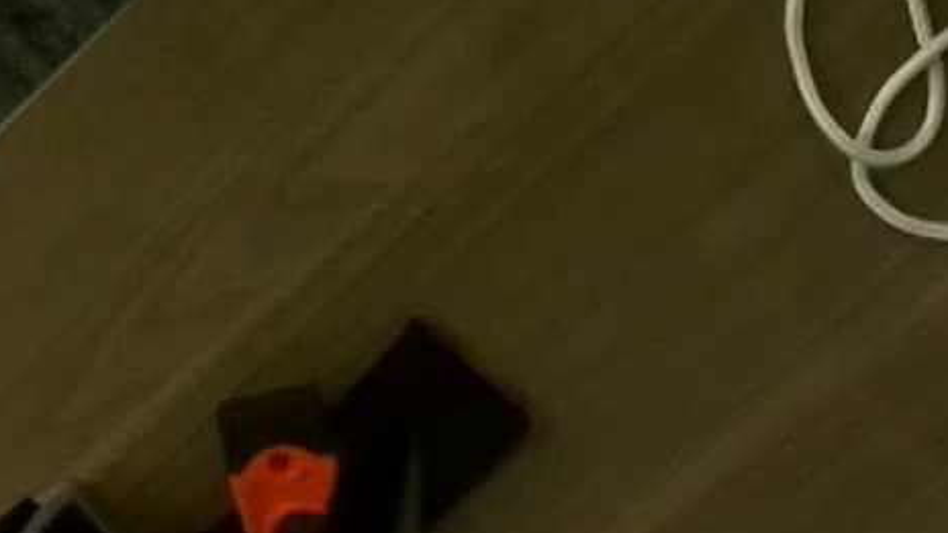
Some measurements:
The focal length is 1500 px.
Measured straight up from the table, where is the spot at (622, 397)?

Its height is 0 mm.

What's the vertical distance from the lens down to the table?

The camera is at 579 mm.

